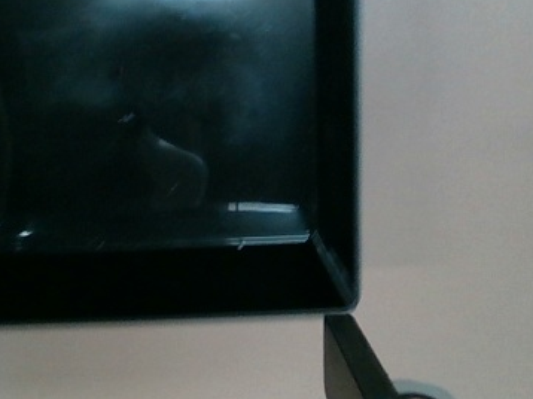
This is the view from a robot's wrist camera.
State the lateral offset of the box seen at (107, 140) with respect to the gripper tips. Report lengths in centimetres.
Approximately 5.5 cm left.
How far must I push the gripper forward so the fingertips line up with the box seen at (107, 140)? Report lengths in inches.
Approximately 12.2 in.
